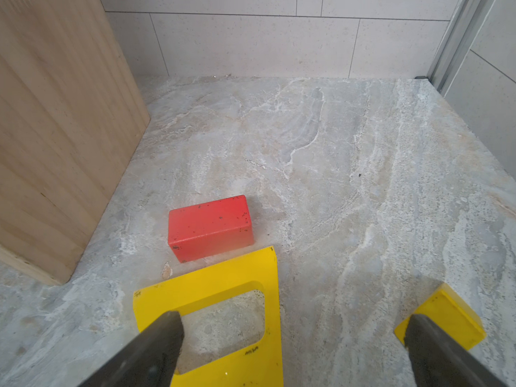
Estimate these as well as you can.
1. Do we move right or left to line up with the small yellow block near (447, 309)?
Right
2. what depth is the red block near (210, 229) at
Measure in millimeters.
174 millimeters
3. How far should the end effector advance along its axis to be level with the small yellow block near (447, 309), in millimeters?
38 millimeters
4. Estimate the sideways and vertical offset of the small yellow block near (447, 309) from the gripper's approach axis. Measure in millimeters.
Right by 95 millimeters; down by 40 millimeters
